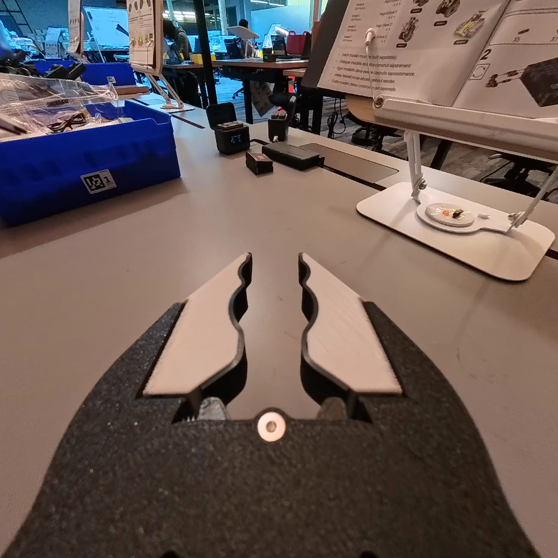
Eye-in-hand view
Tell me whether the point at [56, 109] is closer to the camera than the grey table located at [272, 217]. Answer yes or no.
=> No.
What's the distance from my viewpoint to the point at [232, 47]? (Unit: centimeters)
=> 400.8
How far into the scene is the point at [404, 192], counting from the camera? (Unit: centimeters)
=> 40.6
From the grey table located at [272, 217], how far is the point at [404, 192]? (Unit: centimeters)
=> 24.0
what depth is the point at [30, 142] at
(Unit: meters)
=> 0.300
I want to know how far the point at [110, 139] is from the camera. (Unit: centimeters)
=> 35.3
